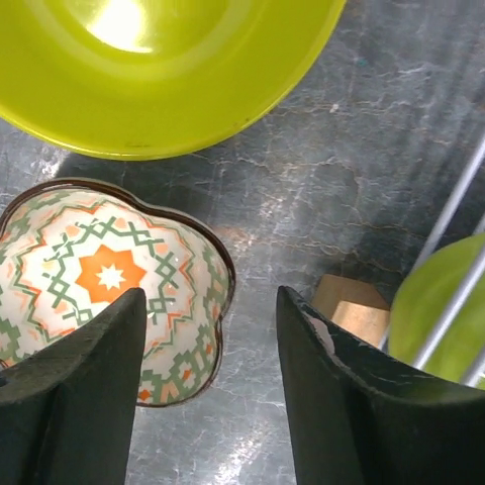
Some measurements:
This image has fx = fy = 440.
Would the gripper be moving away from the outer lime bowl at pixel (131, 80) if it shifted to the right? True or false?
true
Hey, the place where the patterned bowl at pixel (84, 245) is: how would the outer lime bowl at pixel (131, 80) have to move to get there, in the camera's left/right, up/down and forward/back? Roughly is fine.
left 2 cm, down 6 cm and forward 3 cm
